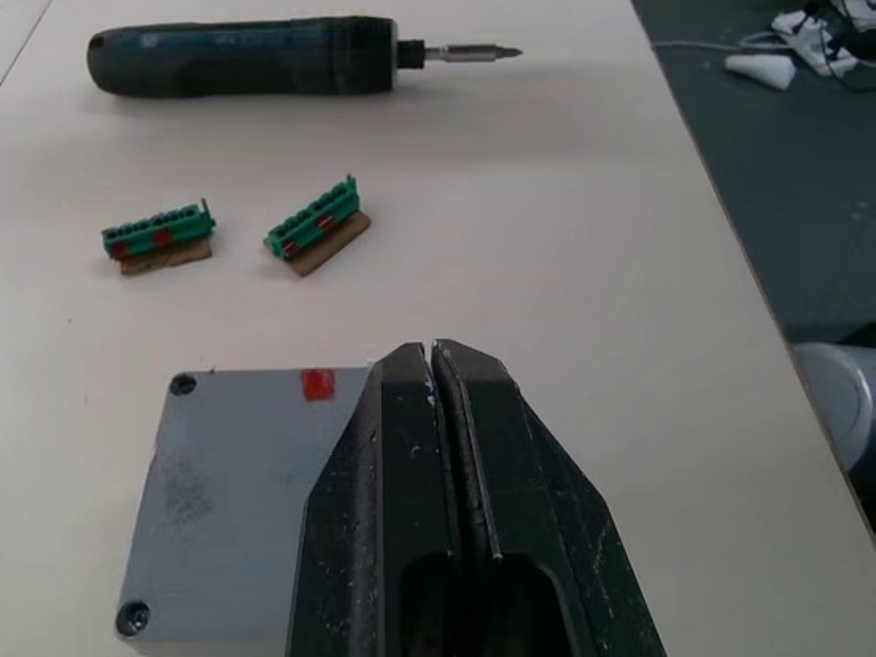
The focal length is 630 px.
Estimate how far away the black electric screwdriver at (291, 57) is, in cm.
31.5
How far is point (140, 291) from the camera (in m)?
0.251
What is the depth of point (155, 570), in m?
0.136
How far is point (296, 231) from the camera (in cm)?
24.6
